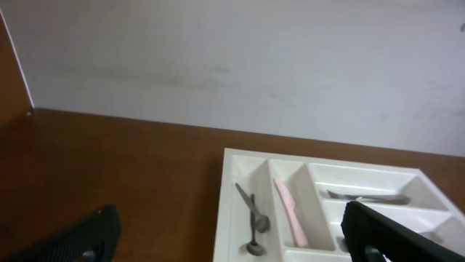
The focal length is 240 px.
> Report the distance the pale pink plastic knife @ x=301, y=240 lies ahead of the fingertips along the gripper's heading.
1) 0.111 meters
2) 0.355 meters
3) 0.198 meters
3) 0.198 meters
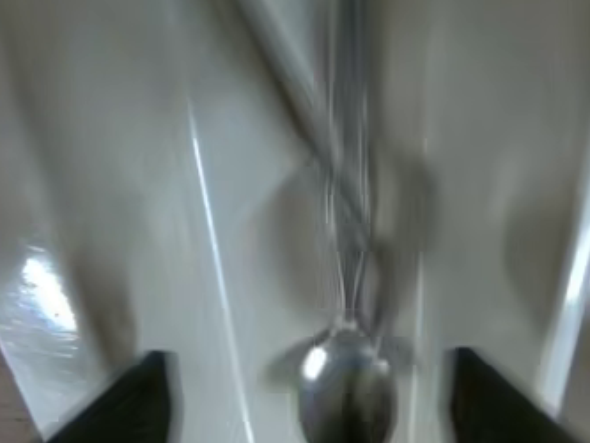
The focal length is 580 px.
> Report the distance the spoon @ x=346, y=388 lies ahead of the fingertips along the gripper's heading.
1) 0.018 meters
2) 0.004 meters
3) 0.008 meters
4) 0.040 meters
4) 0.040 meters
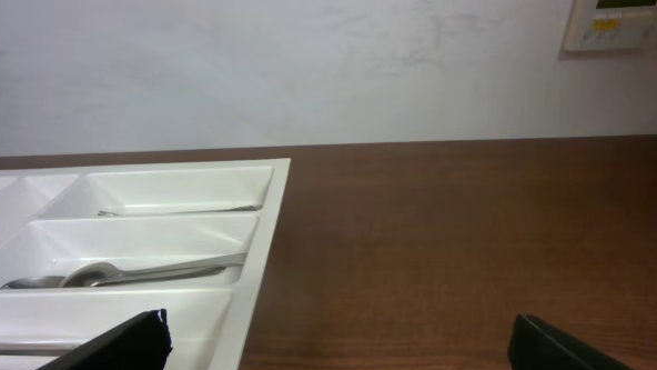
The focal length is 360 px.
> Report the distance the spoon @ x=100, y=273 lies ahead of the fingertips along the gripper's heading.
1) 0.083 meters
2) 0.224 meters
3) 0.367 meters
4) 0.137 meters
2) 0.224 meters
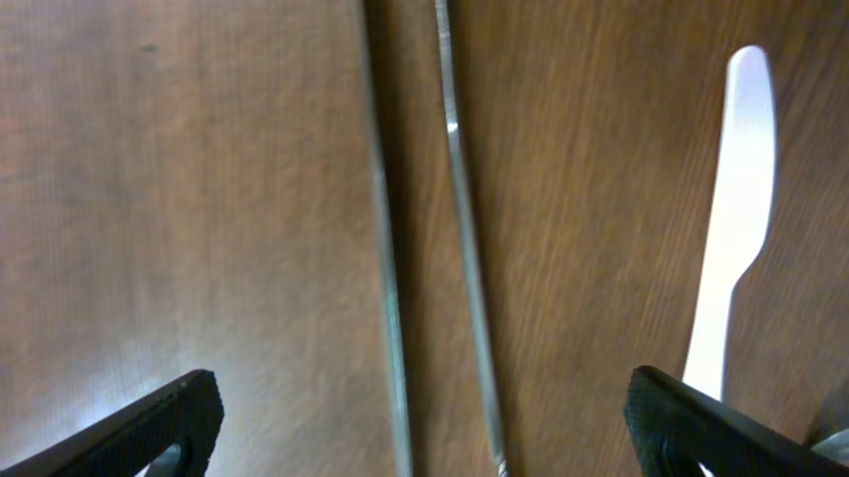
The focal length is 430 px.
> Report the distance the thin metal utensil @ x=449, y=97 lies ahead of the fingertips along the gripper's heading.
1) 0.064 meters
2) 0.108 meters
1) 0.064 meters
